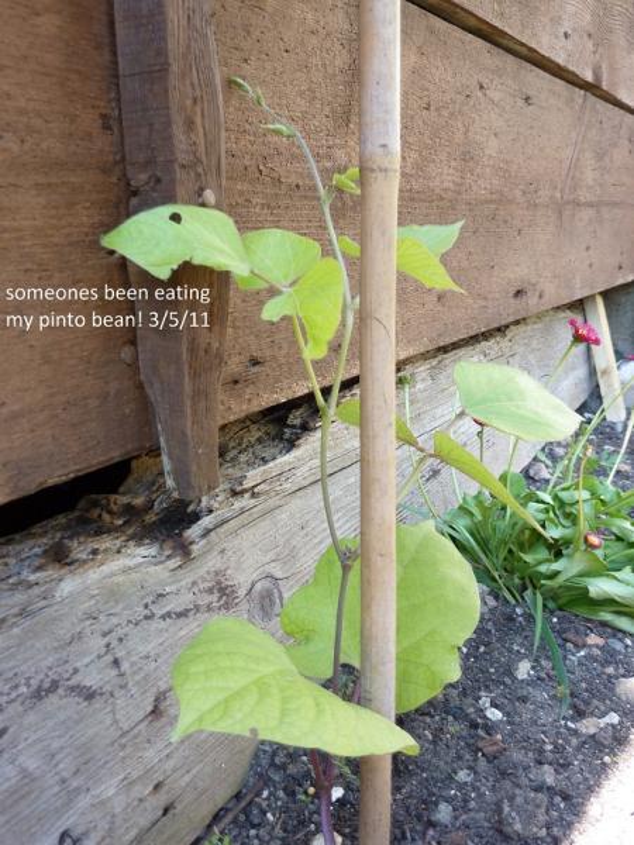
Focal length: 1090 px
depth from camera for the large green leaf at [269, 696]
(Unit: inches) ~16 inches
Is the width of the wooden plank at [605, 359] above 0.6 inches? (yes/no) yes
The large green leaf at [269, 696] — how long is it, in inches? ~4 inches
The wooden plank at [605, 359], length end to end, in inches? ~7 inches
